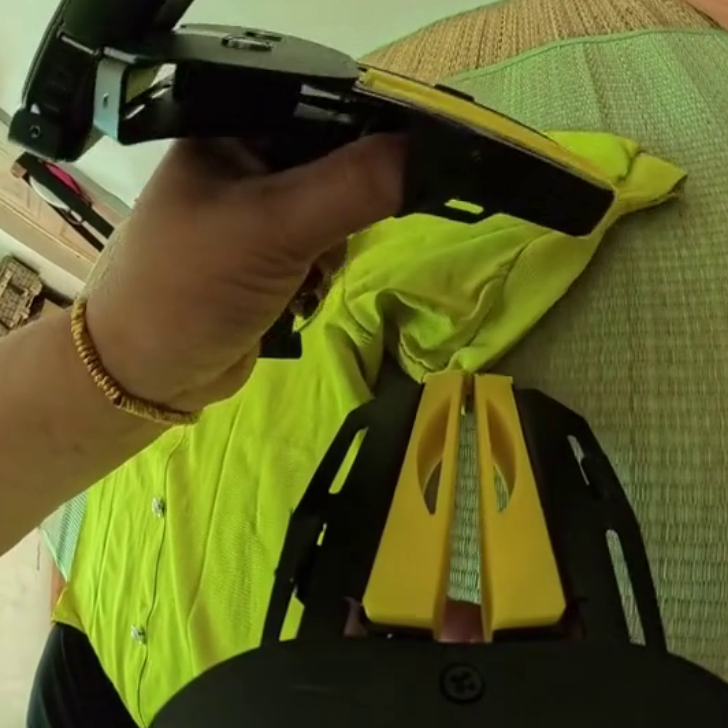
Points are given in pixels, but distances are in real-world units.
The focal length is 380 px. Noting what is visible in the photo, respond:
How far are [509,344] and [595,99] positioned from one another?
0.27m

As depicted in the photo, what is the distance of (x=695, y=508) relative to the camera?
0.402 feet

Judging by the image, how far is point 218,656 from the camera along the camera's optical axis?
0.27 m

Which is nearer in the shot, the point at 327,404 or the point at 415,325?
the point at 415,325

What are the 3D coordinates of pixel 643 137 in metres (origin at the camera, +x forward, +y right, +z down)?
(0.218, 0.206, -0.187)

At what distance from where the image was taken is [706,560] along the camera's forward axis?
4.30 inches

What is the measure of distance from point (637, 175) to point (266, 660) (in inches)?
11.37

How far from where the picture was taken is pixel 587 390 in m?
0.18

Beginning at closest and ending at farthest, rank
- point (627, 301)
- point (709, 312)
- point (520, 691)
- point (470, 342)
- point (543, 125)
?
point (520, 691)
point (709, 312)
point (627, 301)
point (470, 342)
point (543, 125)

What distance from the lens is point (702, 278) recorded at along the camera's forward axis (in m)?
0.16

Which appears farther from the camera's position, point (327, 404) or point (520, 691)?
point (327, 404)

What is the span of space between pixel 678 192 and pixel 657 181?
0.071ft

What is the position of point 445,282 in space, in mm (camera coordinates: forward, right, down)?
(255, 54, -56)

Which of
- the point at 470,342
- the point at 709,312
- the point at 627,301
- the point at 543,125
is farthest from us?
the point at 543,125

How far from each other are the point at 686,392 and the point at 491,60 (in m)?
0.51

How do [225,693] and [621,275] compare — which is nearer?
[225,693]

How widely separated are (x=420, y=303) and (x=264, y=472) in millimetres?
193

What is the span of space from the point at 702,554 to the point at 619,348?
0.12 meters

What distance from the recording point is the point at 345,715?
4.0cm

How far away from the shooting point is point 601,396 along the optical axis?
176 millimetres

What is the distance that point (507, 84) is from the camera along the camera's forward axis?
36.1 cm

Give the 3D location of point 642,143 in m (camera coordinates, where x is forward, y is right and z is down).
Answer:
(0.218, 0.203, -0.180)

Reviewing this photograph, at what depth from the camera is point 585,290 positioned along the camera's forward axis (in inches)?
8.10
